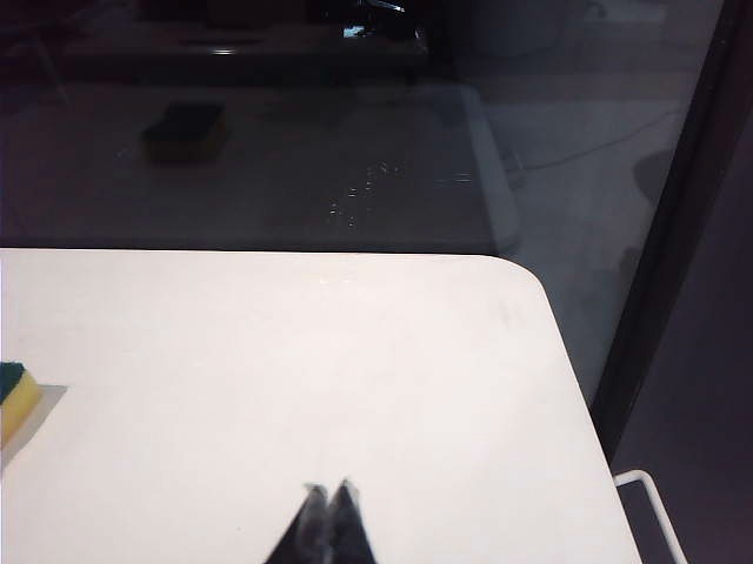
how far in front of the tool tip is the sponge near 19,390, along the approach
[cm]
The sponge near 19,390 is 15.7 cm ahead.
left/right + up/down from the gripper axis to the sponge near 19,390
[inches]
It's 7.8 in to the left and 5.0 in down.
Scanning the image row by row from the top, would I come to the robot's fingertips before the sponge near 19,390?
No.
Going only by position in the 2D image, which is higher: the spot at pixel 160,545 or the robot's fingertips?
The robot's fingertips are higher in the 2D image.
